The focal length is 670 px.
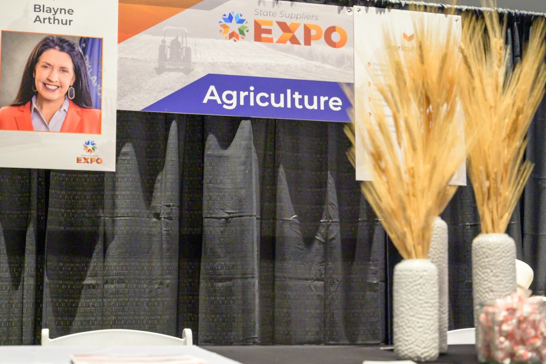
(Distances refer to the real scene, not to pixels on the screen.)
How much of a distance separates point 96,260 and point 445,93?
202 cm

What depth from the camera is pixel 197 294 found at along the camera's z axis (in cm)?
297

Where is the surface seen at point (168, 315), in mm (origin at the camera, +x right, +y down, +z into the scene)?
(-446, 571, 2854)

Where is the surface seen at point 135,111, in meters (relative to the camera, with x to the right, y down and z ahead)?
(-0.60, -0.31, 2.88)

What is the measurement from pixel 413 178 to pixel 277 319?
194 cm

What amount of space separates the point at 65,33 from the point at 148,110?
481 millimetres

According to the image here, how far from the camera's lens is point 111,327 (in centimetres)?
282

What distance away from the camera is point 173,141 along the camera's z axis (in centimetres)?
293

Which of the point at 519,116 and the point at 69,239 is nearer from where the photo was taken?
the point at 519,116

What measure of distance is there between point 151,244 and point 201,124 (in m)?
0.59

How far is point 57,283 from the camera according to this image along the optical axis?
9.19 feet

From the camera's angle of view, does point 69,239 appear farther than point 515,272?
Yes

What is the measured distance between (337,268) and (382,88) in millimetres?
1955

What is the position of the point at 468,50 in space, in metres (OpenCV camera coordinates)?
(0.35, -0.24, 1.21)

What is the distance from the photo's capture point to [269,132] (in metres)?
3.09

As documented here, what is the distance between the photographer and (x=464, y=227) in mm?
3266

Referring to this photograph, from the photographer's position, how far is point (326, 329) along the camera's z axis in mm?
3052

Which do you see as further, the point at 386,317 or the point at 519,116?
the point at 386,317

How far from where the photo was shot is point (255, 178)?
2993 mm

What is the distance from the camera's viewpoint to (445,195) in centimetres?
120

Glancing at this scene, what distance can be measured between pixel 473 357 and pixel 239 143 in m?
1.90
